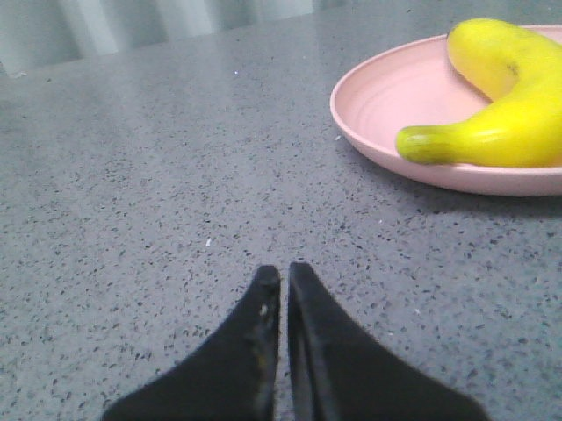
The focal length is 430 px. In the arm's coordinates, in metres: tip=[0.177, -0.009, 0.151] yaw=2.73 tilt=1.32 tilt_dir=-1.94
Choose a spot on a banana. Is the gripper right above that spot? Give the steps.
Banana: pixel (500, 113)
Where the gripper would land: (296, 406)
Gap right in the image ≈ 0.098 m
Gap up in the image ≈ 0.101 m
Image right, in the arm's axes = (cos(yaw), sin(yaw)) = (cos(2.73), sin(2.73)) = (-0.916, 0.400)
Image up, in the arm's axes = (-sin(yaw), cos(yaw)) = (-0.400, -0.916)
Move = gap right · image right + gap up · image up = 0.098 · (-0.916, 0.400) + 0.101 · (-0.400, -0.916) = (-0.130, -0.053) m
Goal = tip + move = (0.177, -0.009) + (-0.130, -0.053) = (0.047, -0.062) m
Distance to move = √((-0.130)² + (-0.053)²) = 0.140 m
Lined up (within 0.02 m)? 0.140 ≥ 0.02, so no
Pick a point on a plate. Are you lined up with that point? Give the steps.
Plate: pixel (387, 96)
Where the gripper would land: (296, 406)
Gap right in the image ≈ 0.074 m
Gap up in the image ≈ 0.222 m
Image right, in the arm's axes = (cos(yaw), sin(yaw)) = (cos(2.73), sin(2.73)) = (-0.916, 0.400)
Image up, in the arm's axes = (-sin(yaw), cos(yaw)) = (-0.400, -0.916)
Move = gap right · image right + gap up · image up = 0.074 · (-0.916, 0.400) + 0.222 · (-0.400, -0.916) = (-0.157, -0.174) m
Goal = tip + move = (0.177, -0.009) + (-0.157, -0.174) = (0.020, -0.183) m
Distance to move = √((-0.157)² + (-0.174)²) = 0.234 m
Lined up (within 0.02 m)? 0.234 ≥ 0.02, so no
